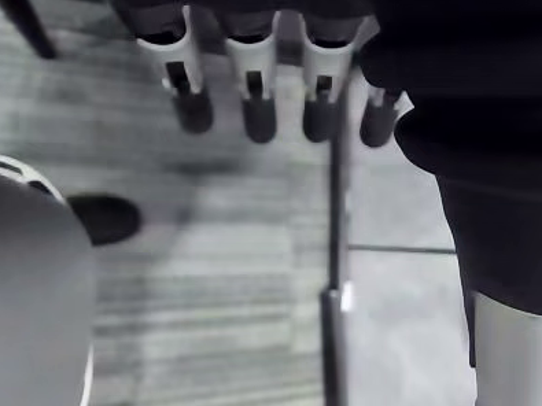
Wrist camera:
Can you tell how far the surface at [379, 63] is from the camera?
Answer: 69mm
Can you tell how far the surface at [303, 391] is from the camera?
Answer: 665mm
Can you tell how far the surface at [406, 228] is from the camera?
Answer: 512mm
